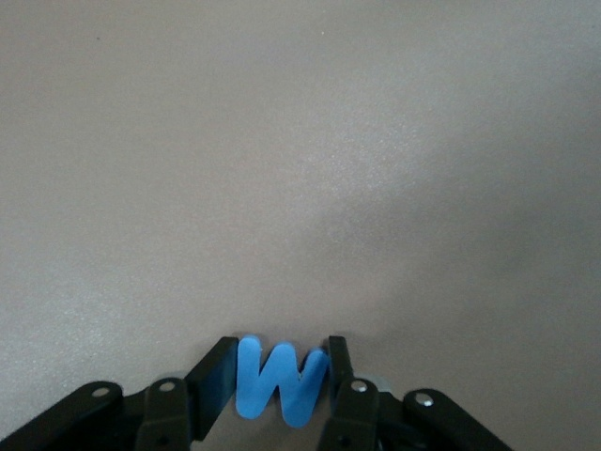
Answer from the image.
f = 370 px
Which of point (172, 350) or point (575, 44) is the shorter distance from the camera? Point (172, 350)
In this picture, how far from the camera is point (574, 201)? 0.169 metres
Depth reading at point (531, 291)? 0.162 metres
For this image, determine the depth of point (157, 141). 0.164 metres
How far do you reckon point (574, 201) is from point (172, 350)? 0.193 metres
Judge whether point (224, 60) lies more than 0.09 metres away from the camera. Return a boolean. True
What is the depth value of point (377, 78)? 0.173 metres
